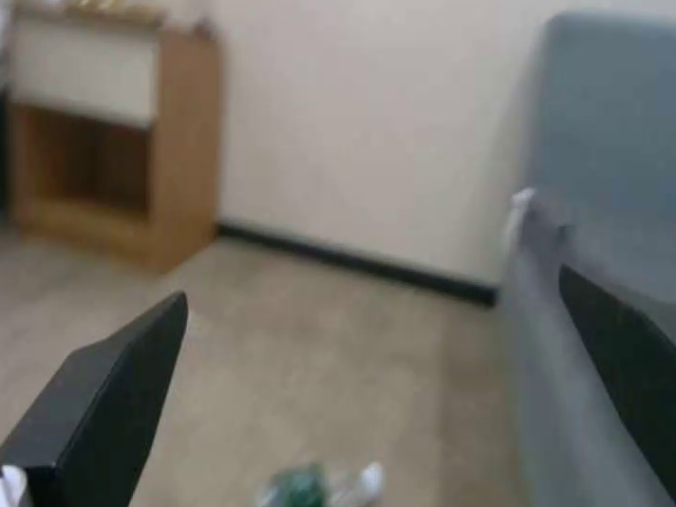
Which is at less depth: the point at <353, 12> or the point at <526, 478>? Measured from the camera, the closer of the point at <353, 12> and the point at <526, 478> is the point at <526, 478>.
Which is at less depth: the point at <172, 461> or the point at <158, 57>? Measured from the camera, the closer of the point at <172, 461> and the point at <158, 57> is the point at <172, 461>.
please estimate depth for the point at <43, 298> In this image, the depth of the point at <43, 298> is roughly 951 mm.
distance camera the point at <555, 134> The z-distance from the camera to the point at <555, 134> is 1013 mm.
